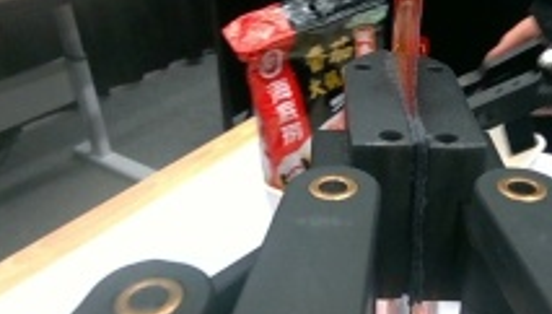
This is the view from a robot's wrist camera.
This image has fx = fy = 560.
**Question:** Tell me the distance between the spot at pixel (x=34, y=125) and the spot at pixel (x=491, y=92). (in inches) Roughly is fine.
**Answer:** around 95 inches

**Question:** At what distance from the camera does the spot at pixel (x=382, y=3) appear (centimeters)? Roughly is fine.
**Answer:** around 49 centimeters

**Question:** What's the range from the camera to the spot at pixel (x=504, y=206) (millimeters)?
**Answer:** around 71 millimeters

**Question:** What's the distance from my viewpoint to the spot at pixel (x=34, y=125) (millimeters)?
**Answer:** around 2444 millimeters

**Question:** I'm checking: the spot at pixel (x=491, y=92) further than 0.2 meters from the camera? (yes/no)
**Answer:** yes

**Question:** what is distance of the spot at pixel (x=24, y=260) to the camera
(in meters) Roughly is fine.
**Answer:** around 0.57 meters

